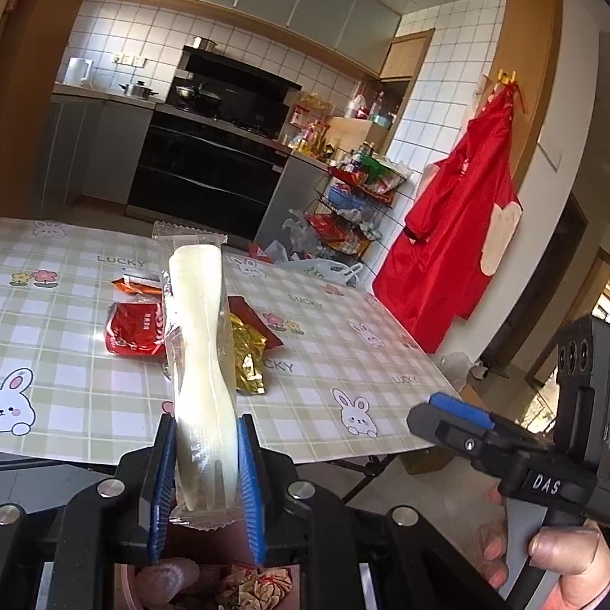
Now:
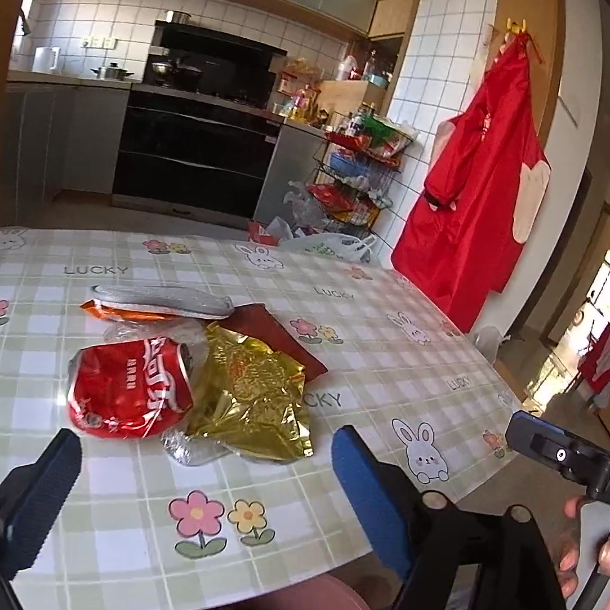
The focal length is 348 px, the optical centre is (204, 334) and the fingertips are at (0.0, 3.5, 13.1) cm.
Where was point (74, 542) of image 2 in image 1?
[97, 415]
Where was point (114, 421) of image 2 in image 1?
[134, 344]
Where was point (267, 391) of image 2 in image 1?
[235, 345]
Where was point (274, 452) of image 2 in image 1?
[237, 385]
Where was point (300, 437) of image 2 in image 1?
[255, 379]
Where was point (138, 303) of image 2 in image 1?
[154, 281]
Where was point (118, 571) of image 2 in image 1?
[125, 435]
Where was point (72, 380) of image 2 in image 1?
[110, 318]
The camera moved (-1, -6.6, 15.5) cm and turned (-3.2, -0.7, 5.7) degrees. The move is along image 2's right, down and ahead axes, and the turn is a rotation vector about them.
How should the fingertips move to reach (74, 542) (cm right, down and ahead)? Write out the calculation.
Match in image 1: (97, 415)
Lens distortion: too large to triangulate
Estimated depth ≈ 19.3 cm
Right of the camera ≈ -8.8 cm
Down from the camera ≈ 14.1 cm
From the fingertips = (right, down, depth) - fingertips = (-8.8, 14.1, 19.3) - (0.0, 3.5, 13.1) = (-8.8, 10.6, 6.2) cm
If I closed now, would that point be between the fingertips? no
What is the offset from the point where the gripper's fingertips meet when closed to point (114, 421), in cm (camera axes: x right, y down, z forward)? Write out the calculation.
Match in image 1: (134, 344)
Lens distortion: small
With the camera's turn undone = (134, 344) rotated by (3.2, 0.7, -5.7) degrees = (139, 331)
Shift in y = 331 - 421 = -90 px
Pixels from centre = 331 - 334 = -3 px
Depth = (focal length · move down - pixels from centre · move ahead) / shift = (348 · (-6.6) - (-3) · 15.5) / (-90) = (-2296.8 - (-46.5)) / (-90) = -2250.3 / (-90) = 25.0 cm
Right of the camera ≈ -6.8 cm
Down from the camera ≈ 6.6 cm
From the fingertips = (right, down, depth) - fingertips = (-6.8, 6.6, 25.0) - (0.0, 3.5, 13.1) = (-6.8, 3.1, 11.9) cm
If I closed now, would that point be between the fingertips? no
